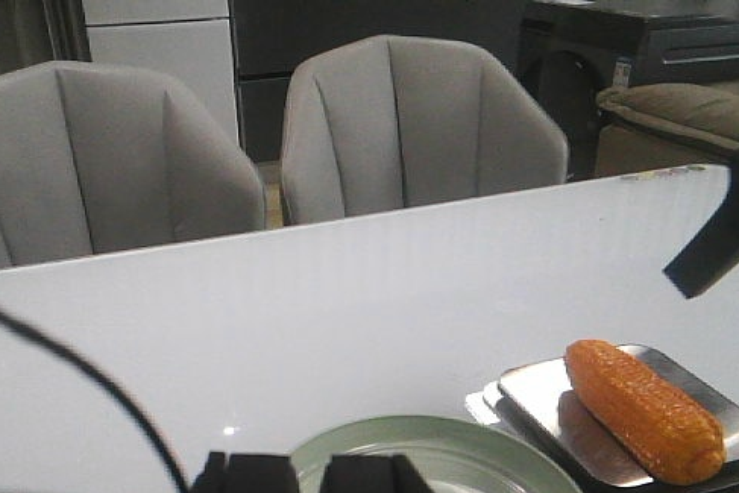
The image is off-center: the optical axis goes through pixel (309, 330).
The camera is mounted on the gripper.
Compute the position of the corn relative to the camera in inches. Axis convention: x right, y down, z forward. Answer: (8.2, 2.3, 17.0)
